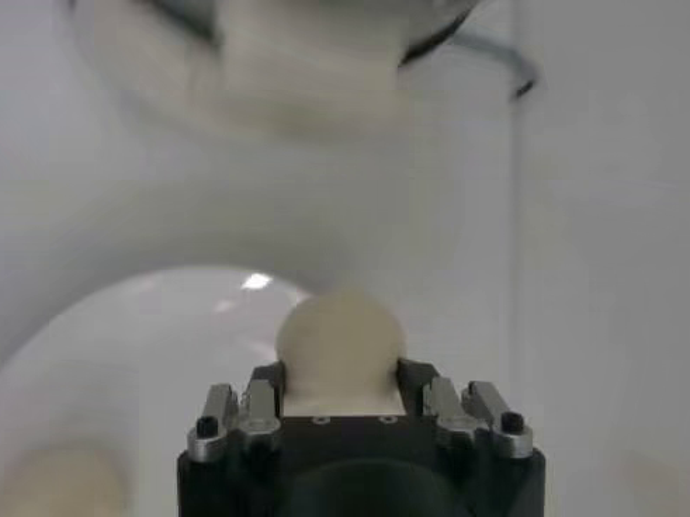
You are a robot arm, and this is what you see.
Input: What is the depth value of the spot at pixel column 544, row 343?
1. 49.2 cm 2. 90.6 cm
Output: 1. 49.2 cm
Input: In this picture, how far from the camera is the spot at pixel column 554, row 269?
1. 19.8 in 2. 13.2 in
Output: 1. 19.8 in
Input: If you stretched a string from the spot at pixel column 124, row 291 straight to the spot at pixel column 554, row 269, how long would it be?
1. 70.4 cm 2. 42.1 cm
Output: 2. 42.1 cm
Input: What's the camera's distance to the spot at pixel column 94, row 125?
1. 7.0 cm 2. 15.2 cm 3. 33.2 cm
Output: 3. 33.2 cm
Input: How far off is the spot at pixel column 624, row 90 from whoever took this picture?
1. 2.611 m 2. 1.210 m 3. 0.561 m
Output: 3. 0.561 m
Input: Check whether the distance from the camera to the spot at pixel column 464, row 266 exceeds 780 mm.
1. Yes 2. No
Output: 2. No
